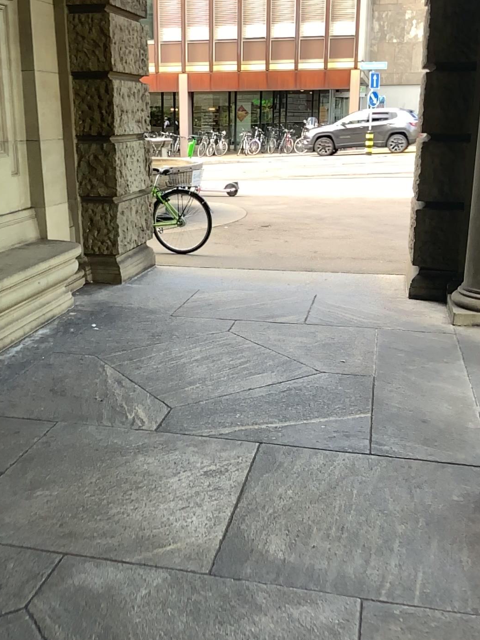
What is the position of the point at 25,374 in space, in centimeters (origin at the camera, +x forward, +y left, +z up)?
(409, 121, -30)

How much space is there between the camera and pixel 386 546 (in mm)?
2555

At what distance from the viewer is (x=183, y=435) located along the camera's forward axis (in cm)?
336

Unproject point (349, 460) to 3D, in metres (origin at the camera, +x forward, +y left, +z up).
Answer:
(3.17, -0.46, -0.60)

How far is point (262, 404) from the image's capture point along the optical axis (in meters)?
3.73

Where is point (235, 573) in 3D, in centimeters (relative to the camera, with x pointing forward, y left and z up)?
(239, 2, -82)

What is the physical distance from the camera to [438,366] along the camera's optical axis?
4309 millimetres

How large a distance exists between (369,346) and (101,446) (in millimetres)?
2026

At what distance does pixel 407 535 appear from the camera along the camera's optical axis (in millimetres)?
2617

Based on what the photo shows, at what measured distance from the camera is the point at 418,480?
3006 mm

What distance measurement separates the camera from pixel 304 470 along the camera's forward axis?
10.1 feet

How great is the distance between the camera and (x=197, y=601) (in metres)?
2.25

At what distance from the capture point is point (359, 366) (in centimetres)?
428

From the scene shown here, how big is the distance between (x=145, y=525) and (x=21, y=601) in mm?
545
